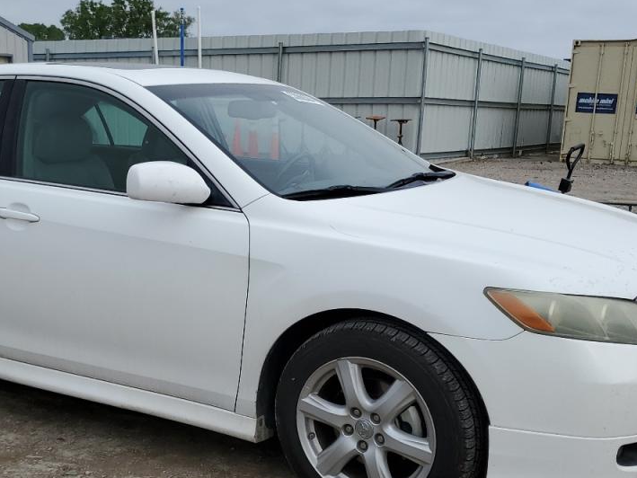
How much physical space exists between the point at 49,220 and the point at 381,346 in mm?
1536

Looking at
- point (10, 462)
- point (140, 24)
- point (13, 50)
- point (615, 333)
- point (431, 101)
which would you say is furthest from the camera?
point (140, 24)

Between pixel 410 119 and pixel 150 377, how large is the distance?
19179mm

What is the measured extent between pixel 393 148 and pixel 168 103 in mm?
1219

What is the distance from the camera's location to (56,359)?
3.93 metres

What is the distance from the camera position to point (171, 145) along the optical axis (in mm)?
3746

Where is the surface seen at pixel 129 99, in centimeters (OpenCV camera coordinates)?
(-78, -58, 390)

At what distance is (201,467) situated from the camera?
3.85m

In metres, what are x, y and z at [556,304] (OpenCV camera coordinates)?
(0.75, 0.21, 3.07)

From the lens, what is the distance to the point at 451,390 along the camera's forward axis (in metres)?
3.12

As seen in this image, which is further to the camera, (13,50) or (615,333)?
(13,50)

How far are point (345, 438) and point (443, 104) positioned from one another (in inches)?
812

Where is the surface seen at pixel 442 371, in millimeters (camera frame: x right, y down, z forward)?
(403, 434, 3131)

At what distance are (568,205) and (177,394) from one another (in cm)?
179

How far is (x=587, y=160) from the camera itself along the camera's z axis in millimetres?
24529

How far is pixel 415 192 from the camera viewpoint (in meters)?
3.89

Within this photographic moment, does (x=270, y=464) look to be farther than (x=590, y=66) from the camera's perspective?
No

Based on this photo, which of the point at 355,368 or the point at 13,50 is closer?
the point at 355,368

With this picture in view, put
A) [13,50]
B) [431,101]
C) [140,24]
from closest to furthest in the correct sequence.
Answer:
1. [13,50]
2. [431,101]
3. [140,24]

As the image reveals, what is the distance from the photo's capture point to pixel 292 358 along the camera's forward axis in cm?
339

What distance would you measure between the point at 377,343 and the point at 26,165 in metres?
1.82

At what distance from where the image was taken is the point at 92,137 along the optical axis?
4036mm

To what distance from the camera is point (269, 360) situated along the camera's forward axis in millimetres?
3477
